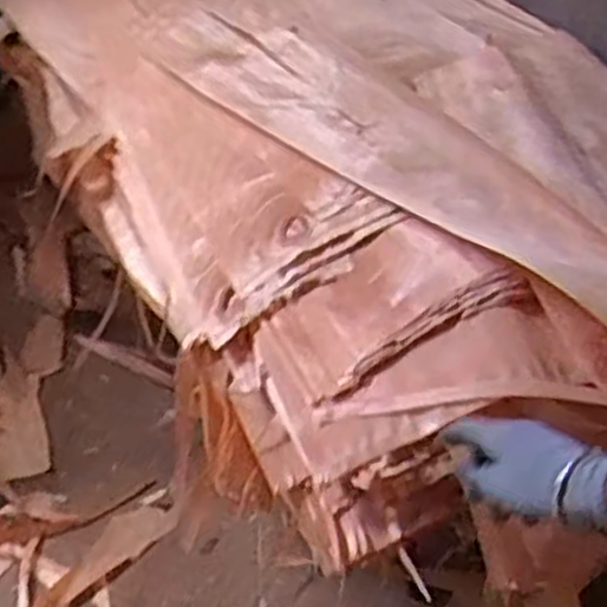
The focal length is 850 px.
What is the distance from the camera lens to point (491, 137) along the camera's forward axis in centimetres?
105.1

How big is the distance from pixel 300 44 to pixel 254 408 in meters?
0.513

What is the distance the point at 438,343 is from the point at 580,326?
0.509 feet

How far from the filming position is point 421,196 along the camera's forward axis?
1.029 meters

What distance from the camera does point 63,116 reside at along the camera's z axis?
154.3 centimetres

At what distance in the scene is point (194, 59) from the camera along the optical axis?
1.270m

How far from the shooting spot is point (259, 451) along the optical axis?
1001 millimetres

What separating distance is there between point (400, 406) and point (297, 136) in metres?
0.415

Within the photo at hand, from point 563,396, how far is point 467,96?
41.8cm

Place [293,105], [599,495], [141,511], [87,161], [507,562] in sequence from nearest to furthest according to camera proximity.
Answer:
[599,495] < [507,562] < [293,105] < [87,161] < [141,511]

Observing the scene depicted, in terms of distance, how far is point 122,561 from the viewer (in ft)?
4.931

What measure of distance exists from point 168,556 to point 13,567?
0.301 m

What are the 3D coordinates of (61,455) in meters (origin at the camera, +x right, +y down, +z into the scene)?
(-0.500, 0.316, 1.717)

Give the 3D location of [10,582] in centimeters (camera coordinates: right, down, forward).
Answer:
(-55.1, 52.4, 153.0)

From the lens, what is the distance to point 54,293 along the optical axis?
198.2cm

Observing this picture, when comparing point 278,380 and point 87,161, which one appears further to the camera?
point 87,161

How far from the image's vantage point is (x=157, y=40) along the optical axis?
4.291 ft

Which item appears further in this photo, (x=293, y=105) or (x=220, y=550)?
(x=220, y=550)

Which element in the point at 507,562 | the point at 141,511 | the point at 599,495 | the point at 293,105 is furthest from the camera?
the point at 141,511

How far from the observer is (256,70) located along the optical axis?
1.224m

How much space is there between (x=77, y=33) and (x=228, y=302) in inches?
28.74

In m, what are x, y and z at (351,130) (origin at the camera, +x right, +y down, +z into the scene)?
(0.061, -0.217, 1.114)

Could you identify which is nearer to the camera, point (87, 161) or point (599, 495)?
point (599, 495)
